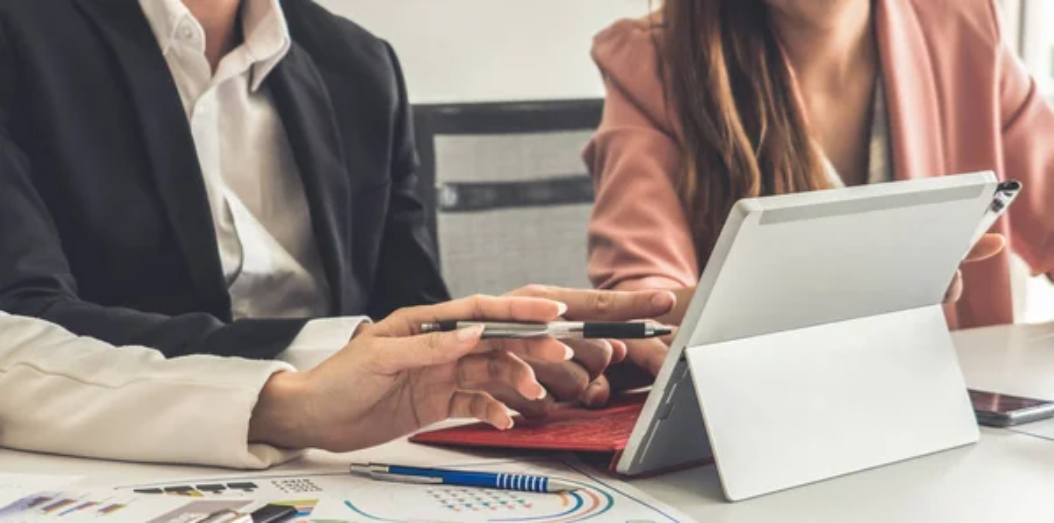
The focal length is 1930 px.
Question: Which has the larger depth value, the tablet back panel at [808, 281] or pixel [153, 165]?
Answer: Pixel [153, 165]

Question: Compute the depth difference, pixel [136, 171] minus pixel [879, 401].
Answer: Approx. 0.40 metres

Question: Can you tell how far the tablet computer at [817, 337] is from the camera?
Answer: Approx. 1.20 metres

Question: How far from the camera would you say pixel [64, 35] is?
Answer: Approx. 1.63 metres

